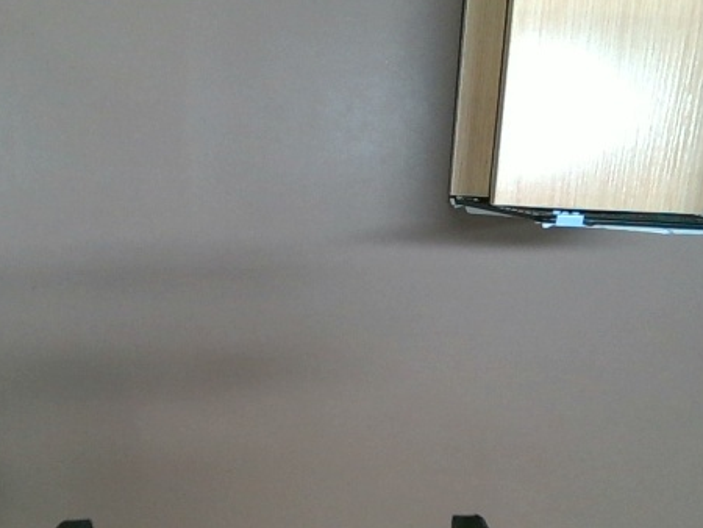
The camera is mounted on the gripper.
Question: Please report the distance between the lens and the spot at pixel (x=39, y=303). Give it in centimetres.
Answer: 59.0 cm from the camera.

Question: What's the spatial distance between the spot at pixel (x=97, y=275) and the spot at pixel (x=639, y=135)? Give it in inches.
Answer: It comes to 19.4 in.

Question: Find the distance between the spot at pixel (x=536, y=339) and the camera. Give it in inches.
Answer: It's 24.6 in away.

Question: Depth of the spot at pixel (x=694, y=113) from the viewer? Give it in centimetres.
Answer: Looks like 44.5 cm.

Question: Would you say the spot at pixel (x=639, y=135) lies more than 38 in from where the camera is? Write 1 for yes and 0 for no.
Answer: 0

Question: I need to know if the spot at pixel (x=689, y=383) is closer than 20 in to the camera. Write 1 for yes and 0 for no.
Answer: 0

